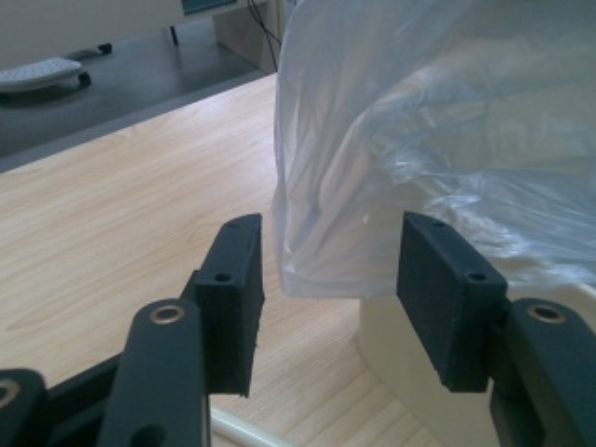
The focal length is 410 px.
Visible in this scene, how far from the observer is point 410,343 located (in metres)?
0.19

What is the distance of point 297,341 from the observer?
0.793 feet

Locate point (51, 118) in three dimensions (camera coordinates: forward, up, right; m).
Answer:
(1.541, 0.407, -0.955)

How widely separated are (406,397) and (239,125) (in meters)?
0.30

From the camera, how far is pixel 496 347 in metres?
0.07

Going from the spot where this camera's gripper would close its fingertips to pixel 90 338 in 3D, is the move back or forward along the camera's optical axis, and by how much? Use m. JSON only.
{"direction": "forward", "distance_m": 0.132}

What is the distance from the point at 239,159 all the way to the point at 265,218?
8.2cm

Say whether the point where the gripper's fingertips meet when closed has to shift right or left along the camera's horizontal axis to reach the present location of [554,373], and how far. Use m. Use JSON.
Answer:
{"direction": "right", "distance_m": 0.027}

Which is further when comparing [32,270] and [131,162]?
[131,162]

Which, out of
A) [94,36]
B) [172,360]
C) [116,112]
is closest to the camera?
[172,360]

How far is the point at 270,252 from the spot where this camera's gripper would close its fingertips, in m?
0.18

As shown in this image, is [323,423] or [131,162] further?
[131,162]

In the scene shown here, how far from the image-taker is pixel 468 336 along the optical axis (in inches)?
2.95

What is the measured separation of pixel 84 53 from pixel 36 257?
204.3 cm

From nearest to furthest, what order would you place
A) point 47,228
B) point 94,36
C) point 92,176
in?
point 47,228 → point 92,176 → point 94,36

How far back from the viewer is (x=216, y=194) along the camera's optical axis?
1.106 ft

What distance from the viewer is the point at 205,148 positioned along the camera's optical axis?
0.39m

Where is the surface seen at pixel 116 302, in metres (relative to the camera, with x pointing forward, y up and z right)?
(0.263, -0.052, -0.119)

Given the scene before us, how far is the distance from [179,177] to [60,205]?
0.326 feet

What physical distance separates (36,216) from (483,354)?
0.35 metres

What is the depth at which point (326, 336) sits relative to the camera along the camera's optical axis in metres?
0.24

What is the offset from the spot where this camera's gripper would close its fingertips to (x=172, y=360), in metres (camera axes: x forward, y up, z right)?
(-0.055, -0.012, -0.026)

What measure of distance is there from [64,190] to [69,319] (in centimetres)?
13.9

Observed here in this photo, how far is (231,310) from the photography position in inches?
2.91

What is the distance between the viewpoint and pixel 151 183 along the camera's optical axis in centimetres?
35.0

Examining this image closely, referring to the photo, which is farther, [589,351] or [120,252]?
[120,252]

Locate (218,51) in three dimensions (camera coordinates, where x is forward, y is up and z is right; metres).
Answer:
(1.924, 0.824, -0.380)
